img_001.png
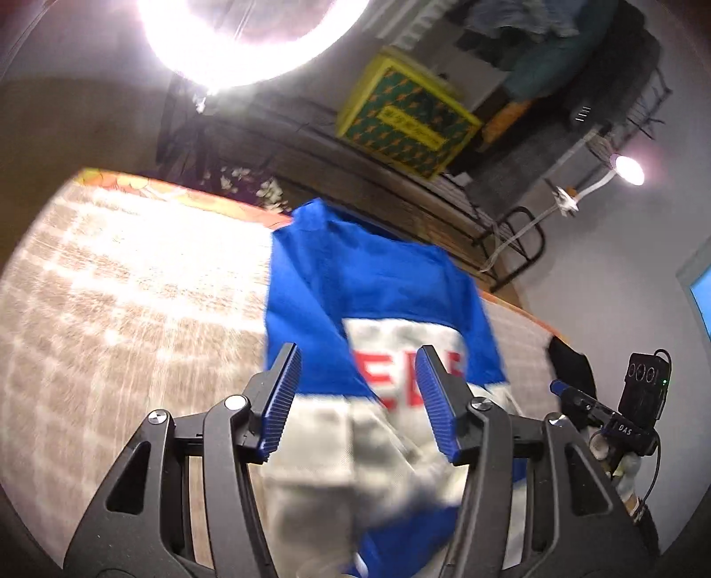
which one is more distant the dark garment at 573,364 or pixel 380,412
dark garment at 573,364

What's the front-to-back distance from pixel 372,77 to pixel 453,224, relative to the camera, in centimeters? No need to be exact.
83

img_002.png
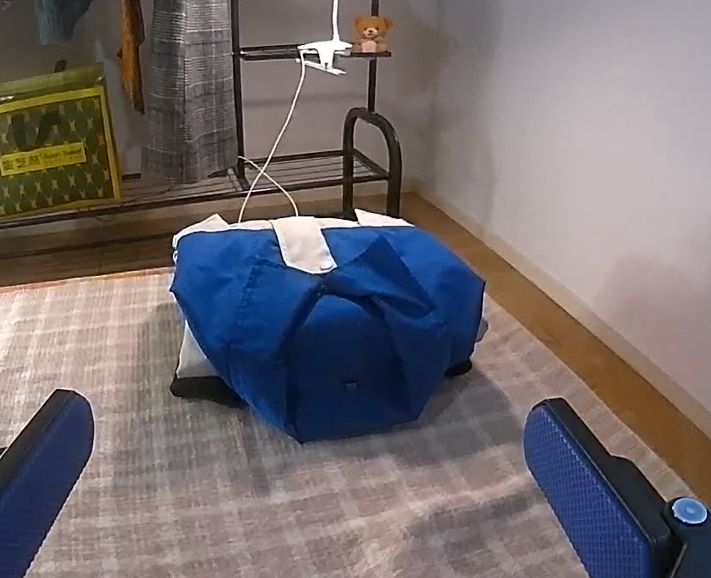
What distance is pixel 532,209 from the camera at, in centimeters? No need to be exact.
134

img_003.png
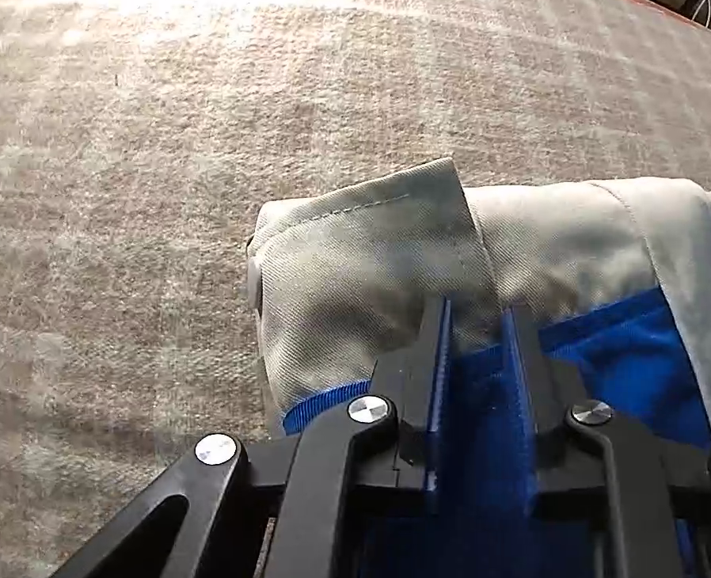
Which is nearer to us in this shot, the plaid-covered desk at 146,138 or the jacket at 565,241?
jacket

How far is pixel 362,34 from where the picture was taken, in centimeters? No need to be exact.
22

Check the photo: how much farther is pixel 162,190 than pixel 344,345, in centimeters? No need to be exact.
5

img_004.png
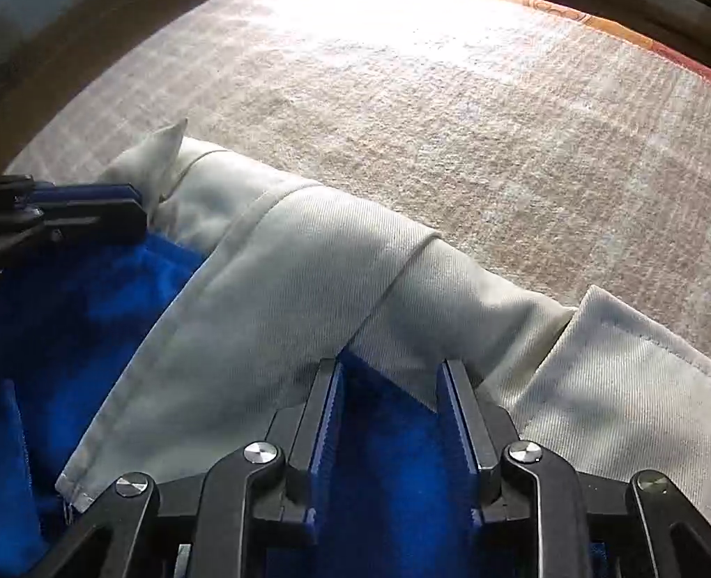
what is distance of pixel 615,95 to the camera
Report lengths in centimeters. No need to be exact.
17

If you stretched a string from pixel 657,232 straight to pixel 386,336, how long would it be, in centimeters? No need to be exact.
11

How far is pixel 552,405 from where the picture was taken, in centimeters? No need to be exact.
10

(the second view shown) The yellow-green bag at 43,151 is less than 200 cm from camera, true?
yep

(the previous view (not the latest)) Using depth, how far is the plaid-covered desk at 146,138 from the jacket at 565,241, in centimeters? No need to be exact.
17

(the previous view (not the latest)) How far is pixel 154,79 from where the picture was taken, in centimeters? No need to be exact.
20

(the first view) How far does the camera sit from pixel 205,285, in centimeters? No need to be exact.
19

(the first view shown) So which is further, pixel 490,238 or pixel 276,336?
pixel 490,238

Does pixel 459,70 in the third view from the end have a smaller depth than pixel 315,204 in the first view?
nope

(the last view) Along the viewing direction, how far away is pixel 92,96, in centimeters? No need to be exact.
28

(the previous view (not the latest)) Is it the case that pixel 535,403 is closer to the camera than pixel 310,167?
yep

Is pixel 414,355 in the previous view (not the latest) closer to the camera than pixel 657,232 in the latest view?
yep

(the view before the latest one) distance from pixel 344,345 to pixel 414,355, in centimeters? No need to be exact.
3

